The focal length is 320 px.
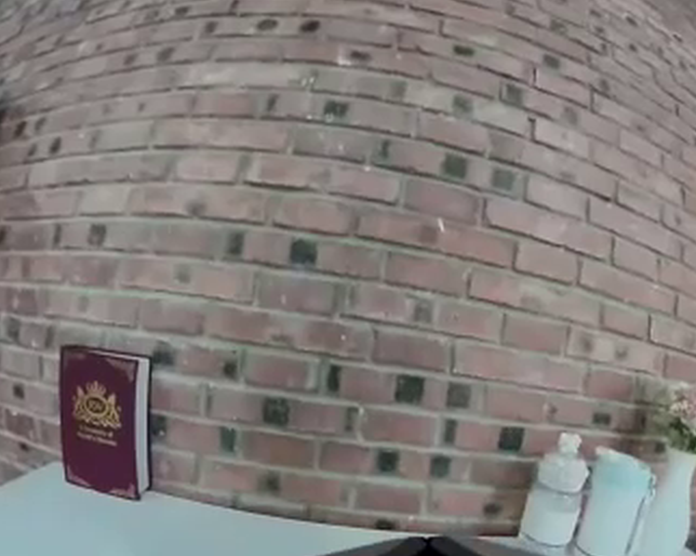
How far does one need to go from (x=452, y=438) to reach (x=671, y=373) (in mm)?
453

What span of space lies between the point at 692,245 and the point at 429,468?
67.4 cm

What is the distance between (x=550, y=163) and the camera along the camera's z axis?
48.3 cm

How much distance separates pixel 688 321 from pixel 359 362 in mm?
632

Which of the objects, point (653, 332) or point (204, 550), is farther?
point (653, 332)

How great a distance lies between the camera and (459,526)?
1.288 ft

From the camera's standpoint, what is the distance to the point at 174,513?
378 millimetres

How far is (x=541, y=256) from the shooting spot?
0.458m

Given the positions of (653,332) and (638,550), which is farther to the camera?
(653,332)

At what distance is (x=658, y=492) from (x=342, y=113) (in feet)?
2.560

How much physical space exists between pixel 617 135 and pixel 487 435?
60.1 centimetres

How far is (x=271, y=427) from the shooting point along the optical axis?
442mm

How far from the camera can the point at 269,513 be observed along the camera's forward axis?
16.42 inches

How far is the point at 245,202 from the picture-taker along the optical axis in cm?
49.9

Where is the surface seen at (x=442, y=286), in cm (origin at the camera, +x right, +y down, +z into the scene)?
(13.4, 0.9, 46.0)

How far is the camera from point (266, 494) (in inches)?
16.69

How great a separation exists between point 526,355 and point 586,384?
0.127 m

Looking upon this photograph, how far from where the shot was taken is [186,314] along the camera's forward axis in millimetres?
478

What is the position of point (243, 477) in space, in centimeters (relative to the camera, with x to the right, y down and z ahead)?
(-17.2, 28.8, 43.1)

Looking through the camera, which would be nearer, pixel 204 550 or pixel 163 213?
pixel 204 550

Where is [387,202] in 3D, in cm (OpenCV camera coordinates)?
(5.6, -11.1, 48.5)
